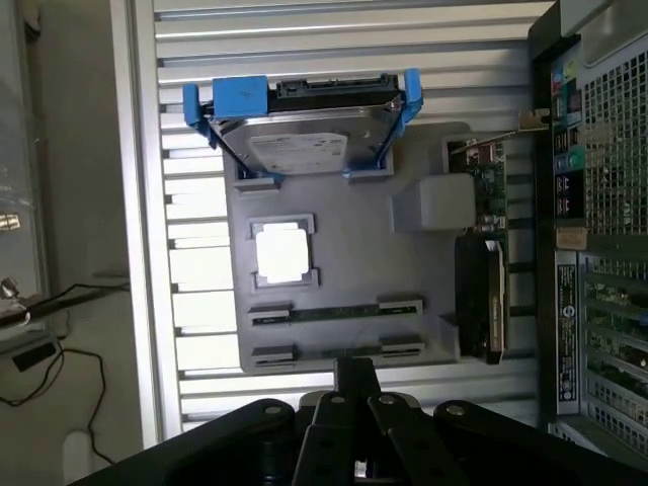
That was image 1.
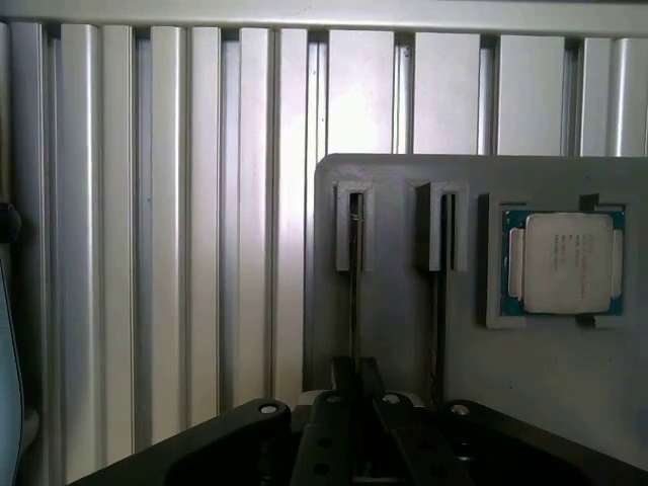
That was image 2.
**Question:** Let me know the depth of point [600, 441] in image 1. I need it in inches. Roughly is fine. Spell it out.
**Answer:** twelve inches

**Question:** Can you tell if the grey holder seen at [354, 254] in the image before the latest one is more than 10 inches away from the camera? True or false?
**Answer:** true

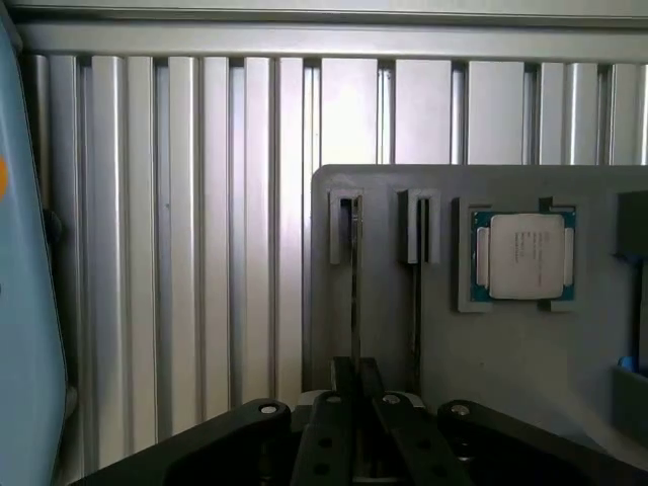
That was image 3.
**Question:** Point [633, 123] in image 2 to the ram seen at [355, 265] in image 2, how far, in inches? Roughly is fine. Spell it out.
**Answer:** six inches

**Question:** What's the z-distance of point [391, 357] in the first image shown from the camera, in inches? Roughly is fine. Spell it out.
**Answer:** thirteen inches

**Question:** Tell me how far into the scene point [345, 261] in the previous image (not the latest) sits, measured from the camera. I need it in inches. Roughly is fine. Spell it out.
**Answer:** six inches

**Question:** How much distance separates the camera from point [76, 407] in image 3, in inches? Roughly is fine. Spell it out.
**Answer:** eight inches

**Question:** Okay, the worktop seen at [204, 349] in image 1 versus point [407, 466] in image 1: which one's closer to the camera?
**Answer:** point [407, 466] in image 1

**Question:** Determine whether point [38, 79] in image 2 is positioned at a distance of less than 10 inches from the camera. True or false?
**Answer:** true

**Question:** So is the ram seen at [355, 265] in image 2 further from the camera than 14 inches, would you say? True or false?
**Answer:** false

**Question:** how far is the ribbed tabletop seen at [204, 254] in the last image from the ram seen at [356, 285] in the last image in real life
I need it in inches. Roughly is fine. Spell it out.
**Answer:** three inches

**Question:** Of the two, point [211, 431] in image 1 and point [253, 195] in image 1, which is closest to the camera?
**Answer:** point [211, 431] in image 1

